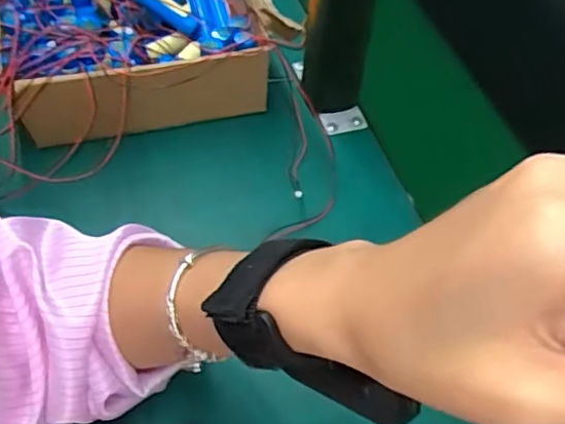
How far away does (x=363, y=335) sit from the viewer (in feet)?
0.622

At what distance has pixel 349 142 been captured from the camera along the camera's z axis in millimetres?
554

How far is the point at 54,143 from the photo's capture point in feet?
1.655

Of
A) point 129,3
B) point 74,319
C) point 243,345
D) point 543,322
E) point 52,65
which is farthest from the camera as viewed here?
point 129,3

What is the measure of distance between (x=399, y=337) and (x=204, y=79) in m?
0.366

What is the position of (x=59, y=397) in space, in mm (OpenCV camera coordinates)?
(-114, 96, 316)

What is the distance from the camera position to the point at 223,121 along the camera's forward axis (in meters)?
0.553

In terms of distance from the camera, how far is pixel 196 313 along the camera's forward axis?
28.3 cm

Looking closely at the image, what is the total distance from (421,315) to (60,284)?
0.209 m

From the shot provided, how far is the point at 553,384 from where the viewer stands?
0.147 metres

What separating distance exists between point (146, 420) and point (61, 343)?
108 mm

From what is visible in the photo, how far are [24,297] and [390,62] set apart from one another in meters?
0.369

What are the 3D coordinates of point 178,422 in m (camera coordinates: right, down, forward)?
(-0.065, 0.133, 0.384)

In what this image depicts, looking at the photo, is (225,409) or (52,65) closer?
(225,409)

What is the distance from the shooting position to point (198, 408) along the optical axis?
0.388m

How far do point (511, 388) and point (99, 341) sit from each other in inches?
8.80

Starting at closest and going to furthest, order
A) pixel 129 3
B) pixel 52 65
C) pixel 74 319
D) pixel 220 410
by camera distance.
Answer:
pixel 74 319 < pixel 220 410 < pixel 52 65 < pixel 129 3

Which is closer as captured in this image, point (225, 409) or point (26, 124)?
point (225, 409)

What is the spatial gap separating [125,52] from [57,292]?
240 mm

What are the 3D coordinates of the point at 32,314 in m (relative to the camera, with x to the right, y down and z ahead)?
(-0.126, 0.052, 0.313)

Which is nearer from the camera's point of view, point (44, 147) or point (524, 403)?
point (524, 403)

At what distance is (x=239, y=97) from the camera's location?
536mm

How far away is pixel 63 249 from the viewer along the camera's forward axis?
32.8cm
